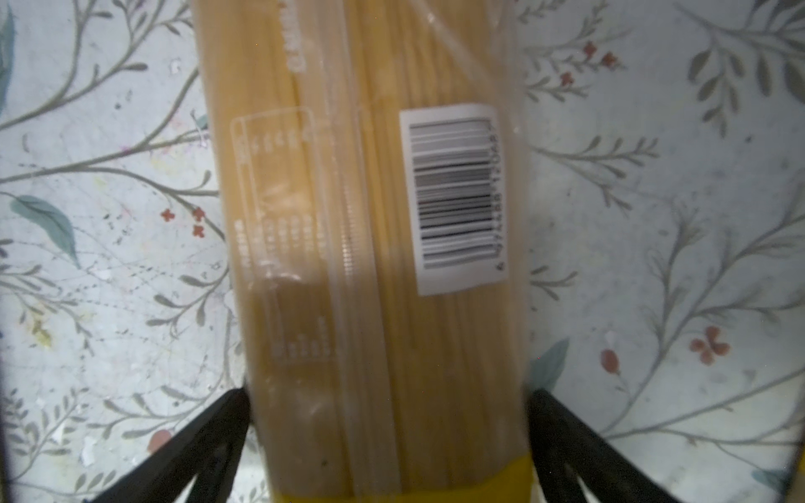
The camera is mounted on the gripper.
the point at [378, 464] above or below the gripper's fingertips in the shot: below
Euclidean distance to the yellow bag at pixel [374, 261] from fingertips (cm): 6
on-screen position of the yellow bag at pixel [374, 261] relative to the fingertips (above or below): above
